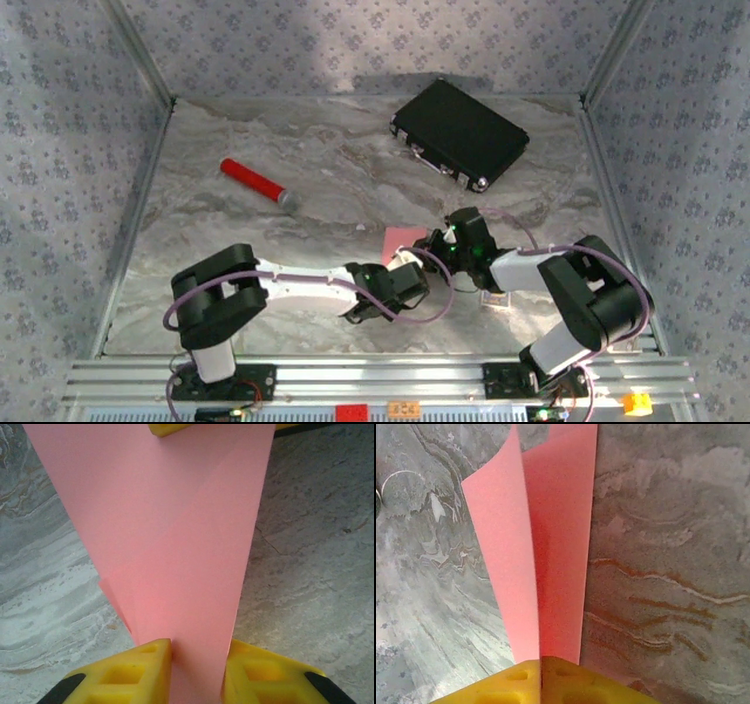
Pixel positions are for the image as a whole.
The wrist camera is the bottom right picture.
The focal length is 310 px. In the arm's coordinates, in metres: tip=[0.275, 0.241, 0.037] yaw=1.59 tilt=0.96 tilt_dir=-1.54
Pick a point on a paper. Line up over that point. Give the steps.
Paper: pixel (545, 541)
Where the gripper would land: (594, 645)
Offset right in the picture ≈ -0.019 m
Offset up in the picture ≈ 0.032 m
Picture right, in the arm's axes = (cos(yaw), sin(yaw)) = (cos(1.59), sin(1.59)) = (-0.019, 1.000)
Picture up, in the arm's axes = (-sin(yaw), cos(yaw)) = (-1.000, -0.019)
Move = offset right × picture right + offset up × picture up = -0.019 × (-0.019, 1.000) + 0.032 × (-1.000, -0.019) = (-0.032, -0.020) m
New position = tip + move = (0.275, 0.241) + (-0.032, -0.020) = (0.243, 0.221) m
Distance to move = √((-0.032)² + (-0.020)²) = 0.038 m
Lined up before the move (within 0.02 m)? 0.038 ≥ 0.02, so no
